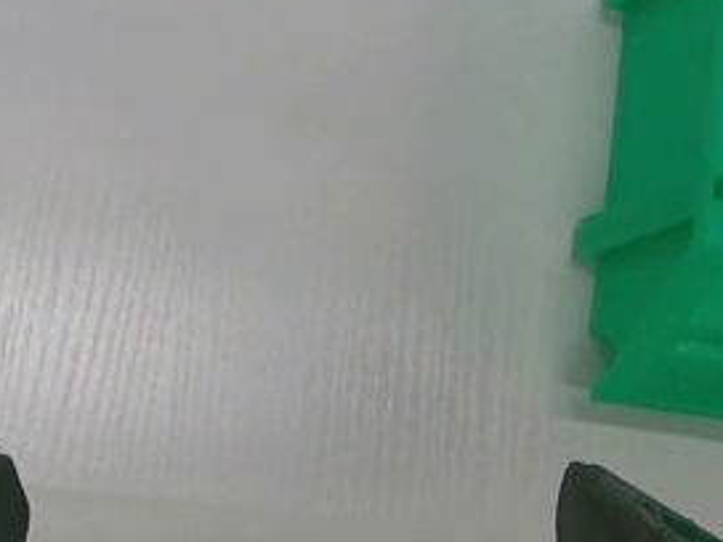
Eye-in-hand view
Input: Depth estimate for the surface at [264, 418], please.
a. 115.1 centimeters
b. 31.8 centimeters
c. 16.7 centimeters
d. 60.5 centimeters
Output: b
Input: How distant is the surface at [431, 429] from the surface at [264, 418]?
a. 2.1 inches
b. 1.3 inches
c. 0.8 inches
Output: a
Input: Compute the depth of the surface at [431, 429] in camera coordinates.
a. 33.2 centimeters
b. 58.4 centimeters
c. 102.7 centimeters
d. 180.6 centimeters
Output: a
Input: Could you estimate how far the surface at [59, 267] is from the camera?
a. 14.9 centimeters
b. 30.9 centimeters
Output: b
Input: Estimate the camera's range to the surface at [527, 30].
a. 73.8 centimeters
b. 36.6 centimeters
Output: b
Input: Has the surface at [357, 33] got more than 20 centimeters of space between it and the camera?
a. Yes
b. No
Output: a
